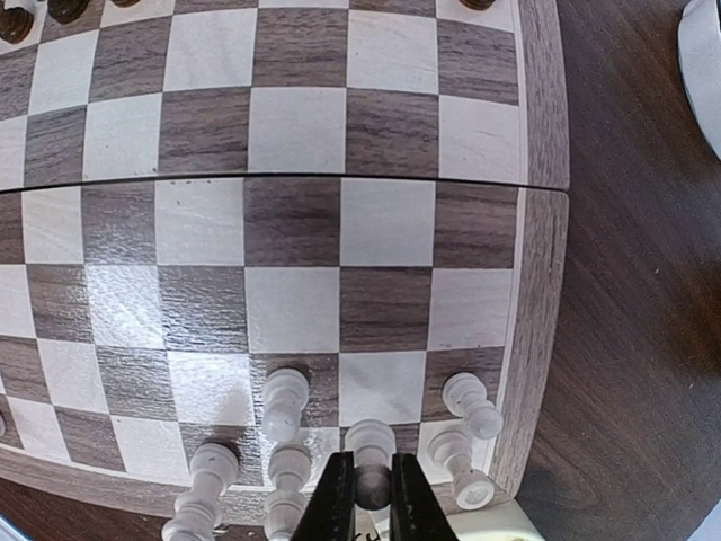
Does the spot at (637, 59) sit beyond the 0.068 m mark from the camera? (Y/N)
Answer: Y
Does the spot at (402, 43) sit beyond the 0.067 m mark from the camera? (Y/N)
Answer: Y
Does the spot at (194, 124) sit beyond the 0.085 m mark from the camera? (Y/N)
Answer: Y
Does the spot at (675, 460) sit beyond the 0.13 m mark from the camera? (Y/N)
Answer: Y
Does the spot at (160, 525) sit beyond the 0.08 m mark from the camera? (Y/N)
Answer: Y
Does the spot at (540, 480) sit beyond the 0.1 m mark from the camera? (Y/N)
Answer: Y
